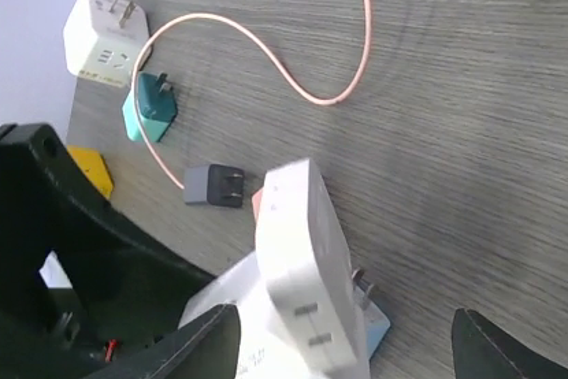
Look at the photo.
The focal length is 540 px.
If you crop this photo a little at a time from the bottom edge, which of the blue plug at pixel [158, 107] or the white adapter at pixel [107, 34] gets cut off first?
the blue plug
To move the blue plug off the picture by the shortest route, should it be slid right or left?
left
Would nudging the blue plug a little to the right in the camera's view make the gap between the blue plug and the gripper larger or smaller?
smaller
